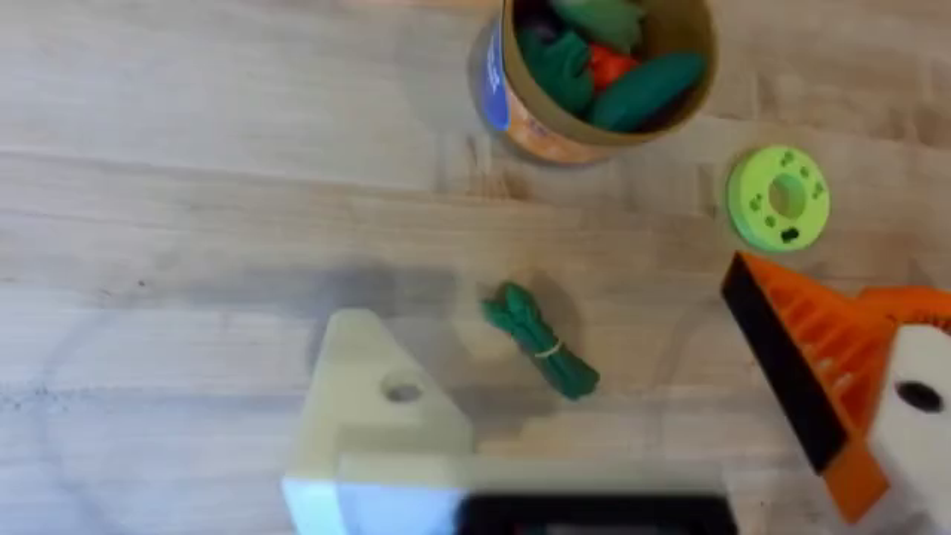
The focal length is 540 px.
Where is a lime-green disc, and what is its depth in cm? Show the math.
Location: (777, 187)
Edge pixels: (778, 146), (778, 251)
Apparent size = 251 - 146 = 105 px
Actual size: about 8.5 cm
Distance = focal length * actual size / apparent size = 540 * 8.5 / 105 = 43.7 cm
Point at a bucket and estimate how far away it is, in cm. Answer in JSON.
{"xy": [543, 128], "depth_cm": 32.1}
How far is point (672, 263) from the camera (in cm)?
41.6
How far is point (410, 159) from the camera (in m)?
0.363
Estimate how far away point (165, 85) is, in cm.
32.4
